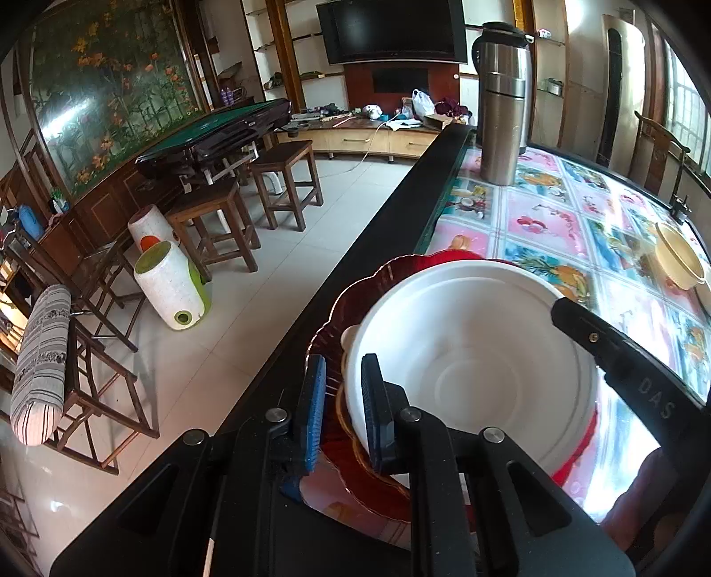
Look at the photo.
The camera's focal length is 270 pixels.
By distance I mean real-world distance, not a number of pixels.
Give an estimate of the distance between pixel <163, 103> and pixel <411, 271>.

~322 centimetres

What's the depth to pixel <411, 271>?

~21 centimetres

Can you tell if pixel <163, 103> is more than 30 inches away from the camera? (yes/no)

Yes

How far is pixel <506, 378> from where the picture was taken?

~15 centimetres

